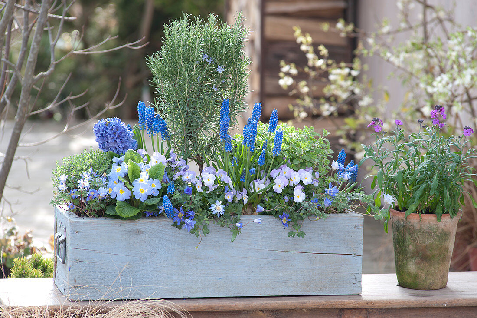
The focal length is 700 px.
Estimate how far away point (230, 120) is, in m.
1.386
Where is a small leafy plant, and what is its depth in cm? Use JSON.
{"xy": [32, 267], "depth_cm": 167.6}
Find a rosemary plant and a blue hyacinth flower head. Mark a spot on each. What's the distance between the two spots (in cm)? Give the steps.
Rosemary plant: pixel (200, 81), depth ≈ 135.9 cm
Blue hyacinth flower head: pixel (114, 136), depth ≈ 137.4 cm
Gap across the image ≈ 20.0 cm
Depth gap = 137.4 - 135.9 = 1.5 cm
Straight-line distance = sqrt(gap across the image^2 + depth gap^2) = sqrt(20.0^2 + 1.5^2) = 20.1 cm
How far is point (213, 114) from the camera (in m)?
1.404
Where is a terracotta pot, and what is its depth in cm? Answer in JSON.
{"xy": [423, 249], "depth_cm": 137.7}
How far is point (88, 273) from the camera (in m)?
1.307
